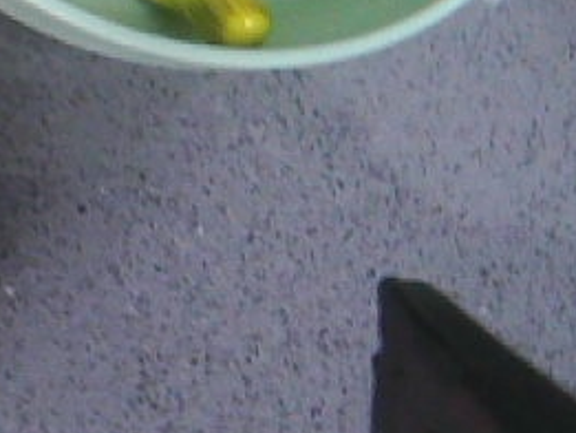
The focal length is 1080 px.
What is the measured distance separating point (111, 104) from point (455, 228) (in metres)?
0.119

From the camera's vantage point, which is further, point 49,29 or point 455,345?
point 49,29

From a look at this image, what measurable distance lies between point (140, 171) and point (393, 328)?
208 millimetres

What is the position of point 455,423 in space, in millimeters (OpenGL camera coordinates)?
(14, -17, -96)

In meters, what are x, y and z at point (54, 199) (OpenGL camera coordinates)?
(-0.065, 0.004, -0.298)

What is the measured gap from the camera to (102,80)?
0.307 m

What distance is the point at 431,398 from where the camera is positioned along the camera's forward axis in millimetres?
101

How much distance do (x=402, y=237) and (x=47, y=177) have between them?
115 millimetres

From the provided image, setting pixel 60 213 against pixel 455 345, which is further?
pixel 60 213

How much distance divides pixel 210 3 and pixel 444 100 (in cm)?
11.8

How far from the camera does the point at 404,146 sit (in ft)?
1.150

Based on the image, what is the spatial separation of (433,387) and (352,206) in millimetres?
241

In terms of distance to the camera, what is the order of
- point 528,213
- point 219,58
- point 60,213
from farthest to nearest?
point 528,213 > point 60,213 > point 219,58

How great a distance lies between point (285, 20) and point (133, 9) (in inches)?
1.79

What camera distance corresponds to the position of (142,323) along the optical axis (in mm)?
307

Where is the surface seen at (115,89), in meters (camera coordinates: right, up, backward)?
(-0.049, 0.036, -0.308)

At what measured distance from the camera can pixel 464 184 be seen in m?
0.359

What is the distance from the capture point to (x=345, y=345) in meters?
0.336

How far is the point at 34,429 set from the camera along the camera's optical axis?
29.2 cm

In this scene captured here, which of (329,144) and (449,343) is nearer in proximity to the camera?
(449,343)

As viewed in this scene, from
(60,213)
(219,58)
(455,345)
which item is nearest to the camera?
(455,345)

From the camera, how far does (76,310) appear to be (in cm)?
29.9

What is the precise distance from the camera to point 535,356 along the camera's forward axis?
0.365 m
